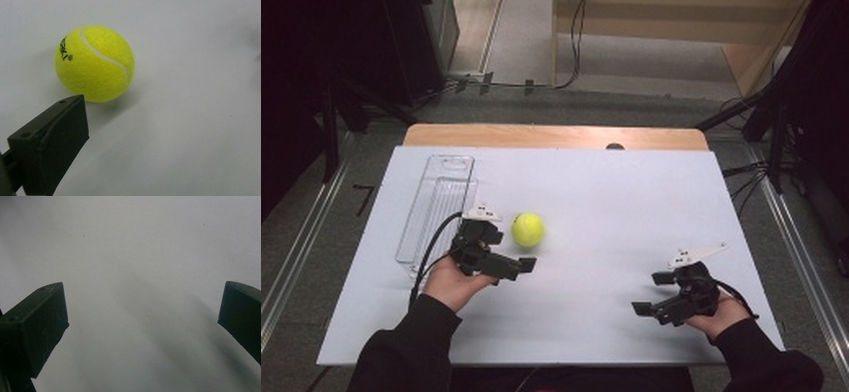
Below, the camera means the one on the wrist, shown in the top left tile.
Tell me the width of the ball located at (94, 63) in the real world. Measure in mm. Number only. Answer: 60
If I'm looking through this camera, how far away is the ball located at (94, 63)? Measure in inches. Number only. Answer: 5.0
